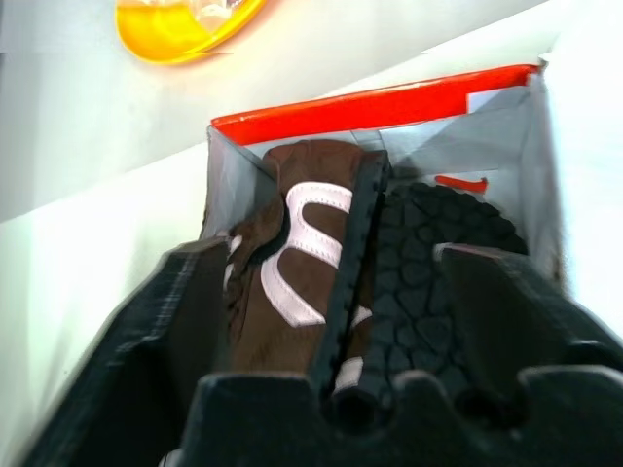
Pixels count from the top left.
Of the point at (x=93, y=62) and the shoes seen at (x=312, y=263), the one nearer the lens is the shoes seen at (x=312, y=263).
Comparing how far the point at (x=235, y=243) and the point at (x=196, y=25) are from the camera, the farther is the point at (x=196, y=25).
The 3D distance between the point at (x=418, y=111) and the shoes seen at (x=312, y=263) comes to 7.6 cm.
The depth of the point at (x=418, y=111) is 15.5 cm.
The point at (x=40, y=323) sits 30.4 cm from the camera.
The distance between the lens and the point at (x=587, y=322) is 6.2 cm.
